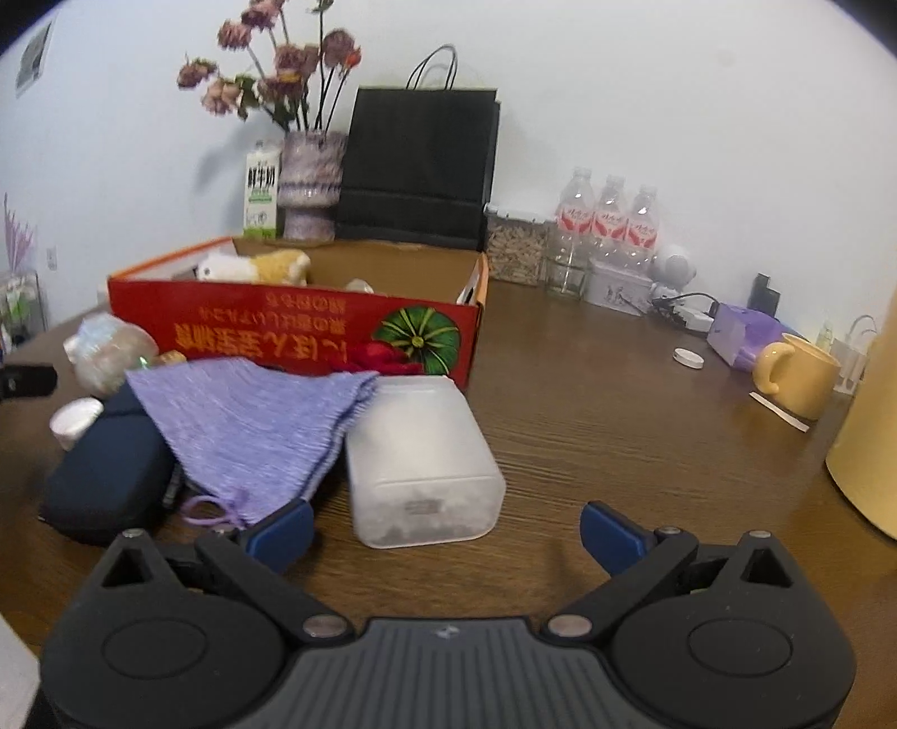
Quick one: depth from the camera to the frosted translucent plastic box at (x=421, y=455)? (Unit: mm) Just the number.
173
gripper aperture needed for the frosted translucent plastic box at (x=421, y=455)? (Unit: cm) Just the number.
6.2
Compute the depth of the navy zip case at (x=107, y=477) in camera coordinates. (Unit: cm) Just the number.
14.1
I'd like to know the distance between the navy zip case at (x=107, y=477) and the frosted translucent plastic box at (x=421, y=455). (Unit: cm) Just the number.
14.9
